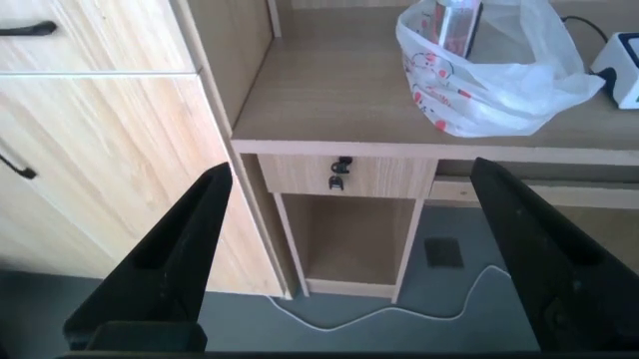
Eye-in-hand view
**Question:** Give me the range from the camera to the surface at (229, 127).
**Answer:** Depth: 0.482 meters.

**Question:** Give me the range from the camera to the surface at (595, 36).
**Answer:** Depth: 0.599 meters.

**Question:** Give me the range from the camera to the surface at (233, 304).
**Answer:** Depth: 0.973 meters.

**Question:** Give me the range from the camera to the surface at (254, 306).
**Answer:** Depth: 0.969 meters.

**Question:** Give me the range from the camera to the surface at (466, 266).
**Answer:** Depth: 1.030 meters.

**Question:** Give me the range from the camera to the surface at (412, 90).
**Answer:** Depth: 0.499 meters.

